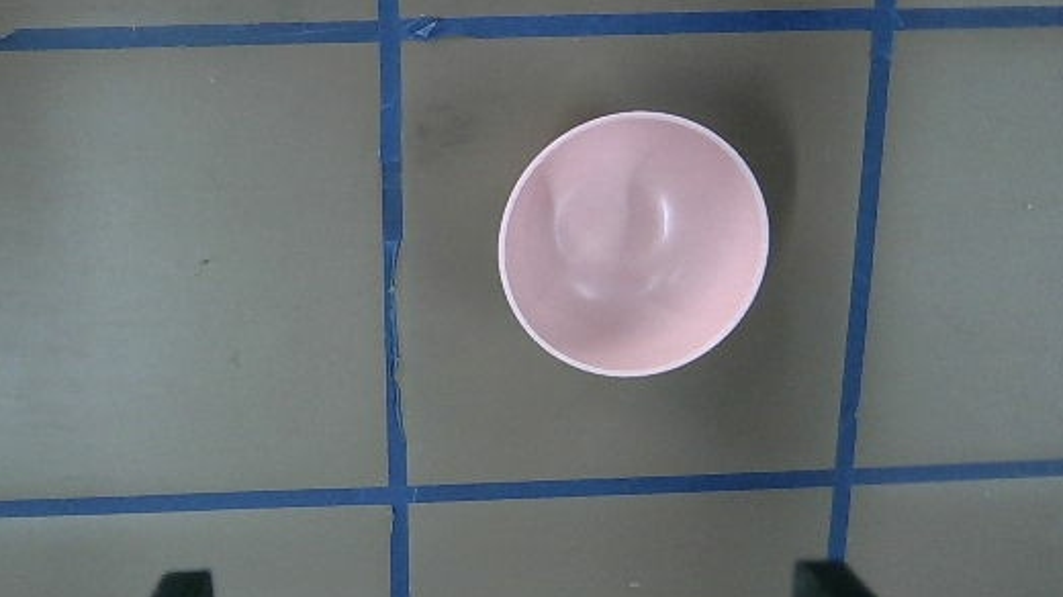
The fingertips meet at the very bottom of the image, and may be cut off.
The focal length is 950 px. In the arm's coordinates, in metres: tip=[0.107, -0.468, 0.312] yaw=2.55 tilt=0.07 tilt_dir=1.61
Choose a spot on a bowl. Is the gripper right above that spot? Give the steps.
Bowl: pixel (634, 227)
Spot straight below the gripper: (431, 264)
Error right in the image ≈ 0.099 m
Error up in the image ≈ 0.016 m
Image right, in the arm's axes = (cos(yaw), sin(yaw)) = (cos(2.55), sin(2.55)) = (-0.830, 0.558)
Image up, in the arm's axes = (-sin(yaw), cos(yaw)) = (-0.558, -0.830)
Move = error right × image right + error up × image up = 0.099 × (-0.830, 0.558) + 0.016 × (-0.558, -0.830) = (-0.091, 0.042) m
Goal = tip + move = (0.107, -0.468) + (-0.091, 0.042) = (0.016, -0.426) m
Distance to move = √((-0.091)² + 0.042²) = 0.100 m
Lined up (within 0.02 m)? 0.100 ≥ 0.02, so no
